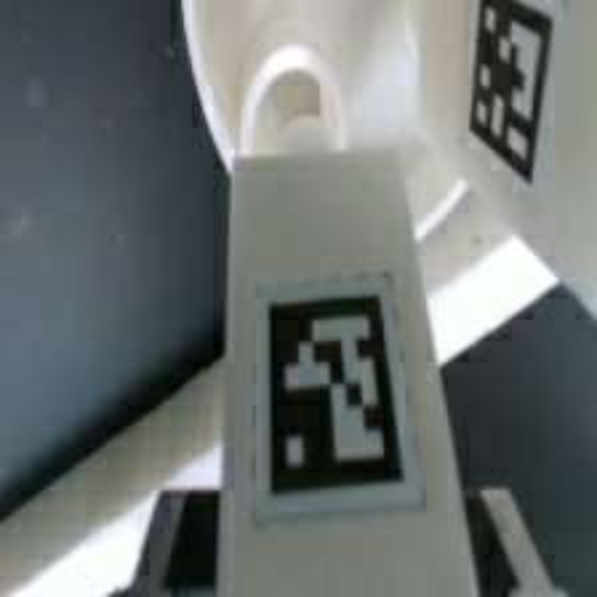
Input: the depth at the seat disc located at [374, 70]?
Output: 14.5 centimetres
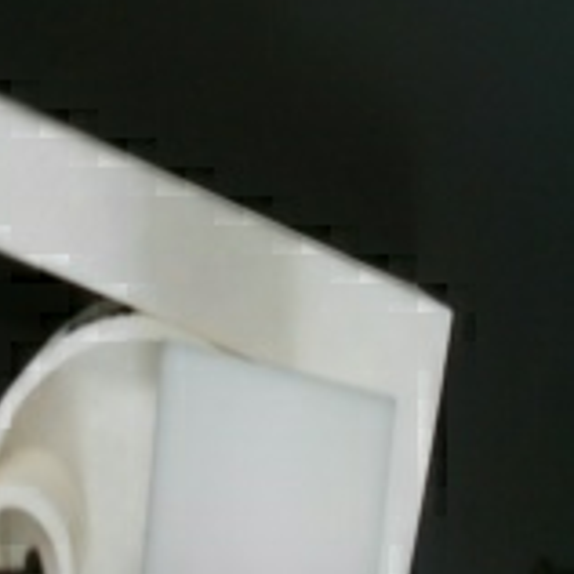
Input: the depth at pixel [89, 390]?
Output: 16.7 centimetres
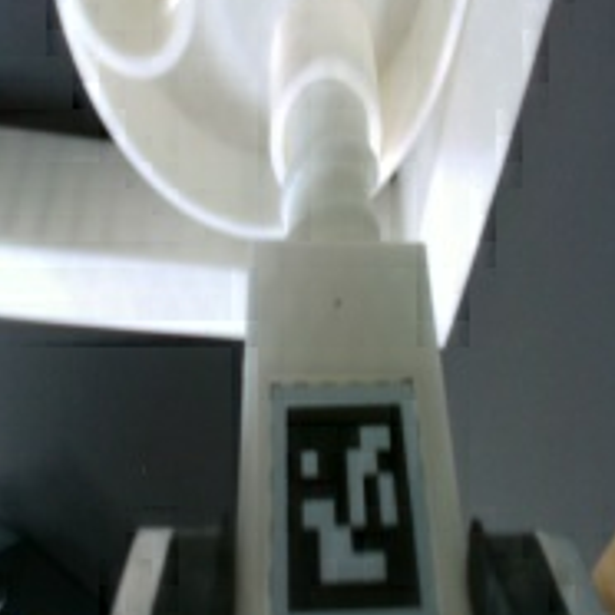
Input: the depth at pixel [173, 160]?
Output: 15.6 centimetres
